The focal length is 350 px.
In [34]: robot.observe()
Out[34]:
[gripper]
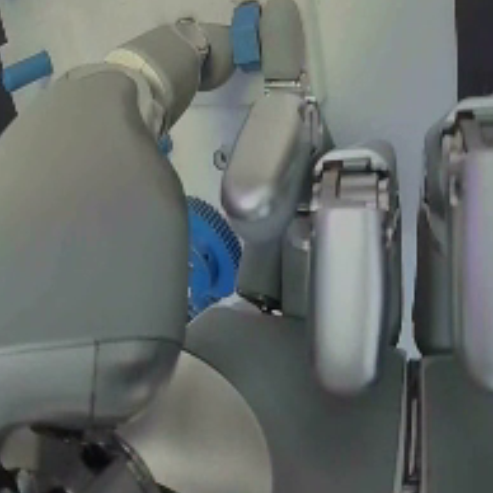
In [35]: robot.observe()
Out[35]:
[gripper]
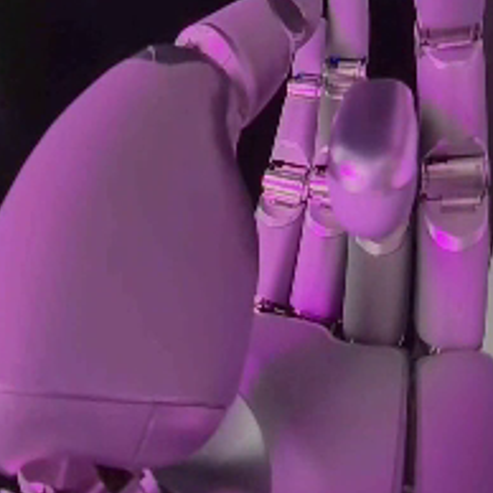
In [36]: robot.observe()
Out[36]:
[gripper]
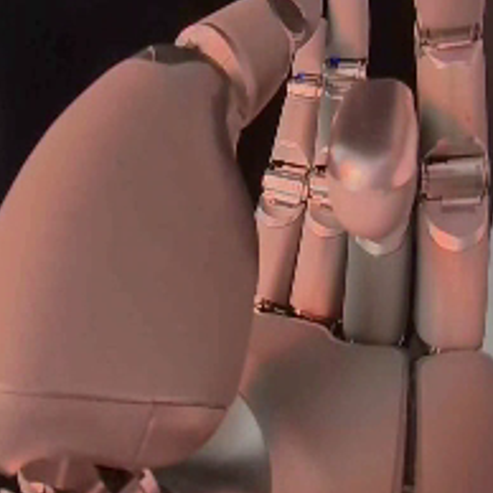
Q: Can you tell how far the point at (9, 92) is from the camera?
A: About 22.9 inches
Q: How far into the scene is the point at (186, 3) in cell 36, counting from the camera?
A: About 21.6 inches
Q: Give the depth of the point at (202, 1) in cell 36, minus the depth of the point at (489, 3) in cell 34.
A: 18.1 inches
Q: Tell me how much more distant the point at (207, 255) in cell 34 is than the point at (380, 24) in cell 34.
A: About 4.0 inches
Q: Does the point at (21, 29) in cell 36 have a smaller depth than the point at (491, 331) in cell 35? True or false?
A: False
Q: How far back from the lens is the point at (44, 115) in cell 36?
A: About 22.6 inches
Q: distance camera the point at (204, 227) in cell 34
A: About 7.8 inches
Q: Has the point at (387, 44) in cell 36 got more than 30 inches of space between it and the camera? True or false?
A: False
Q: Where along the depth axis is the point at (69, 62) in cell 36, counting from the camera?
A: About 22.4 inches
